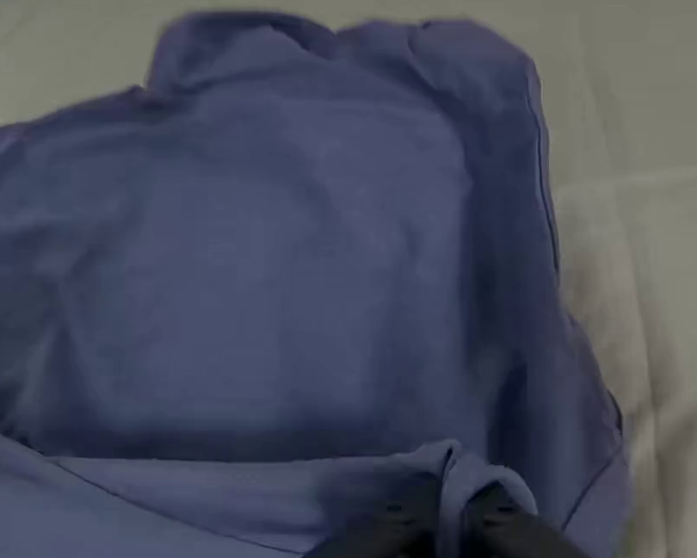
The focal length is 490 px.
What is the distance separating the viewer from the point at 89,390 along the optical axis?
18.6cm

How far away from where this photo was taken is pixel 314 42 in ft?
0.709

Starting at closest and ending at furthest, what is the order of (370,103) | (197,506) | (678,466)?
1. (678,466)
2. (197,506)
3. (370,103)

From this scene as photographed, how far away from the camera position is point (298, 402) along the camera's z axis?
16.5 cm

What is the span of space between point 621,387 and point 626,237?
0.063m

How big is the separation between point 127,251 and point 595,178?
0.692 ft

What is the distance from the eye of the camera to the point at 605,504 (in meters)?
0.110

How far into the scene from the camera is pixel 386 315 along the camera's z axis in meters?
0.172

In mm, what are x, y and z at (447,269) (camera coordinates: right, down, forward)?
(35, -3, 173)

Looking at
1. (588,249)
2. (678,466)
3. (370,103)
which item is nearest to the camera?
(678,466)

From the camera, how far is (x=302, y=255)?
191mm

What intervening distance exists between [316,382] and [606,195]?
0.452 ft

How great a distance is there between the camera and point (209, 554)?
0.472 ft

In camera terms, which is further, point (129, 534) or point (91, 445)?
point (91, 445)

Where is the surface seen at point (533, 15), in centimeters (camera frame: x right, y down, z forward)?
(10.8, -16.5, 26.0)

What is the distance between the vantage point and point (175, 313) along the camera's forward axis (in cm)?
19.3

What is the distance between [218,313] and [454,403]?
9.6 centimetres

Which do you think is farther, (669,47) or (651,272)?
(669,47)

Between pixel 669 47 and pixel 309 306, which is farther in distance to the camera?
pixel 669 47

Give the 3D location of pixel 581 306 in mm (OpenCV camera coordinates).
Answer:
(82, 10, 160)

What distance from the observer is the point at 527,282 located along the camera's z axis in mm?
154

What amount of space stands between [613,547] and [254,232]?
0.172 meters

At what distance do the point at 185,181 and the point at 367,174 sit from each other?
0.302ft
